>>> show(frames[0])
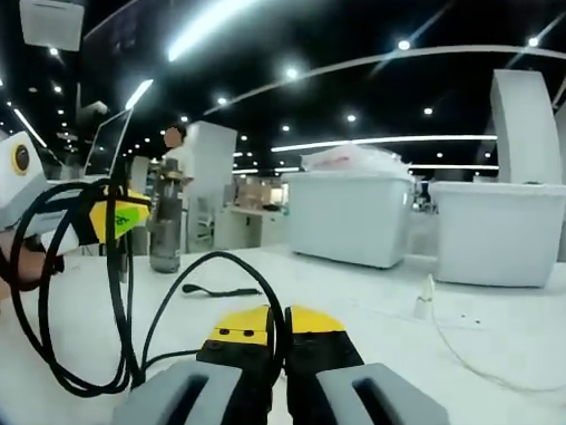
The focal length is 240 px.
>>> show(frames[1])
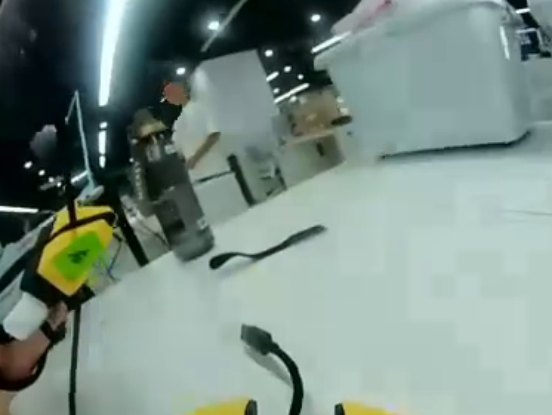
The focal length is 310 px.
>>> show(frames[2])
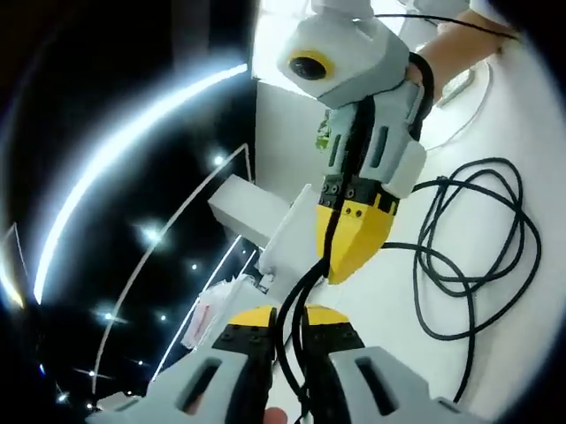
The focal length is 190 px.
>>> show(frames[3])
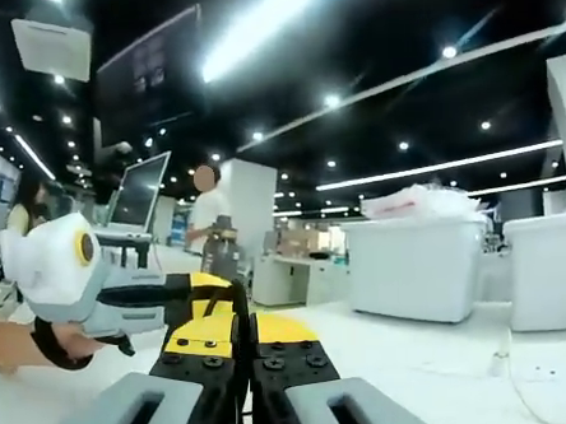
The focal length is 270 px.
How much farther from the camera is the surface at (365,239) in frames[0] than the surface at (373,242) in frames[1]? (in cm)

35.7 cm.

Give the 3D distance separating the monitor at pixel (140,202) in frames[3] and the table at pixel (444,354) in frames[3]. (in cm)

~84.4 cm.

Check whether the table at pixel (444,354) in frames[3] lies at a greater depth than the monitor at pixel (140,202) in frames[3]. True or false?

False.

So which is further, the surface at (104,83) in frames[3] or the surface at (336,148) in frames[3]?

The surface at (336,148) in frames[3].

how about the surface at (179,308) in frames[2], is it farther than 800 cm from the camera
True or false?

False.

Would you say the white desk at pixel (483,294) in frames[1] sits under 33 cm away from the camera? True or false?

True.

